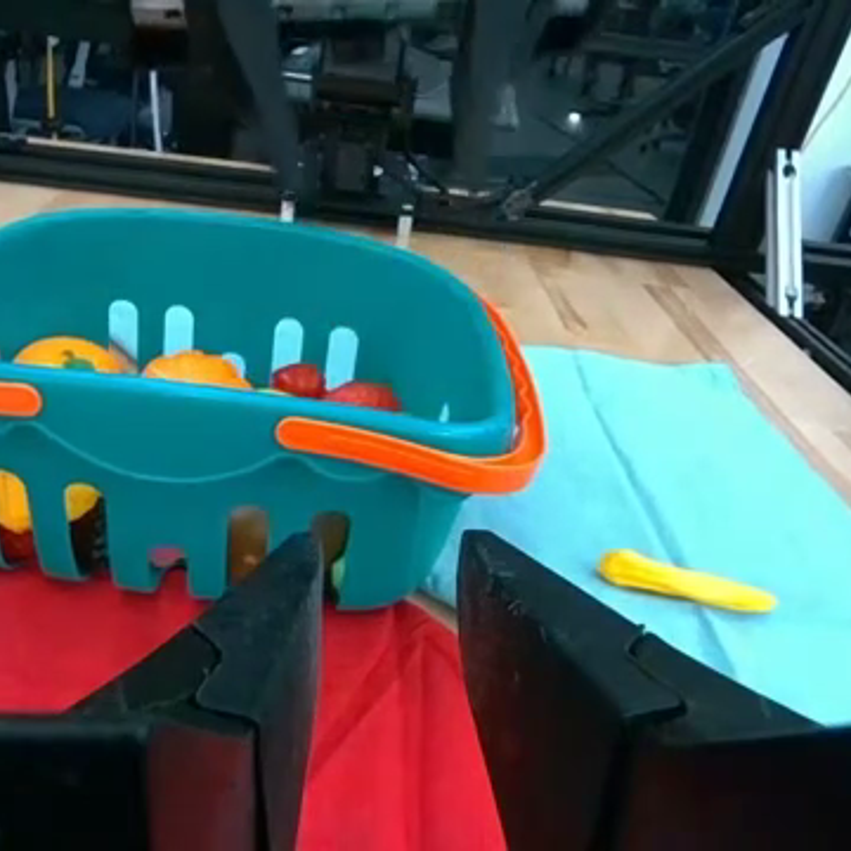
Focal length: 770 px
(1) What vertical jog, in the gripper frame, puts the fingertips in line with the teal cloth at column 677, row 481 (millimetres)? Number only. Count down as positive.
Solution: +102
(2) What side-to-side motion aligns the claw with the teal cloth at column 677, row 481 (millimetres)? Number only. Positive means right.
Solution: +172
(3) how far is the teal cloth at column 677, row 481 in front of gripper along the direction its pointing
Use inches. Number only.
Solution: 10.5
